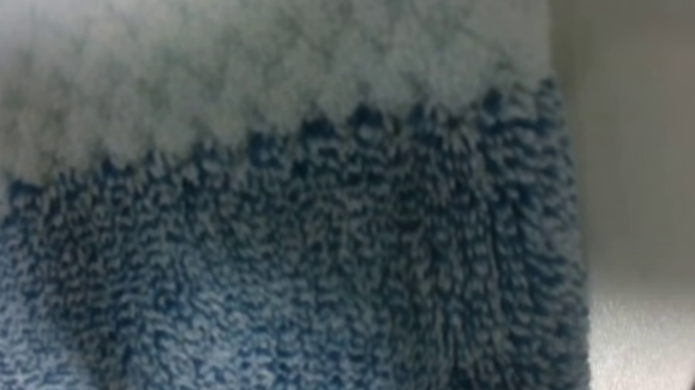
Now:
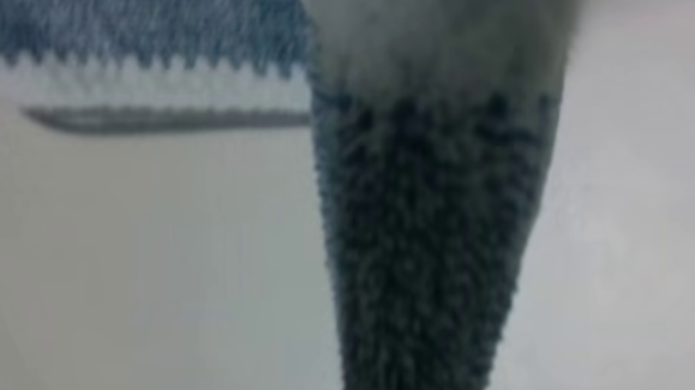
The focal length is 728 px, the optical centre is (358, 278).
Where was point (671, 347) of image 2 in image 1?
out of view
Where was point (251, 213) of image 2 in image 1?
out of view
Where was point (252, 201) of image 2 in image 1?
out of view
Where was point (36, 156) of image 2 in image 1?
out of view
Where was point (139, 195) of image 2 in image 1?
out of view
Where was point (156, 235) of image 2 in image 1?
out of view
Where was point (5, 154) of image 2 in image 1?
out of view
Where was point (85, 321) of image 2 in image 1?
out of view
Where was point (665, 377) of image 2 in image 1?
out of view
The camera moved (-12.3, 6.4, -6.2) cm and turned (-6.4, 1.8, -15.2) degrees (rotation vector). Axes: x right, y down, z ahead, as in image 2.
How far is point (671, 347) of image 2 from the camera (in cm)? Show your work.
Match in image 1: out of view, so can't triangulate
Depth by eye ≈ 24.8 cm
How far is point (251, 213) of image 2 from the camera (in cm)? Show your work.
Match in image 1: out of view, so can't triangulate
Depth by eye ≈ 27.4 cm
